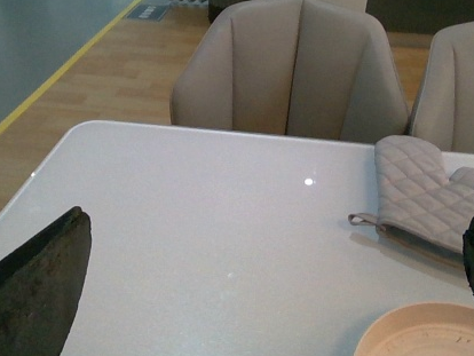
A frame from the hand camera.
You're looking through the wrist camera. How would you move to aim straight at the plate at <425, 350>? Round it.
0.18m to the right, 0.34m down.

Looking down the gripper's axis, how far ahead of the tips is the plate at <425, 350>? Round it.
0.20m.

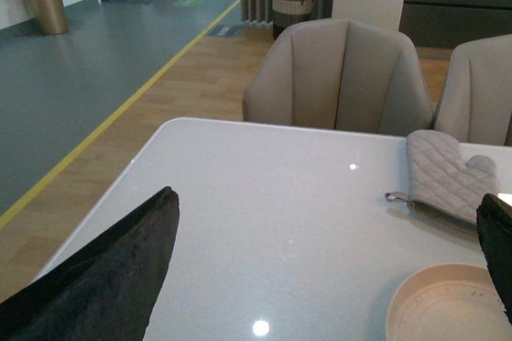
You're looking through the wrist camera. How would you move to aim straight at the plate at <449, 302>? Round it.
0.18m to the right, 0.34m down.

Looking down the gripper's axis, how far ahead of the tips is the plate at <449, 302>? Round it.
0.20m.

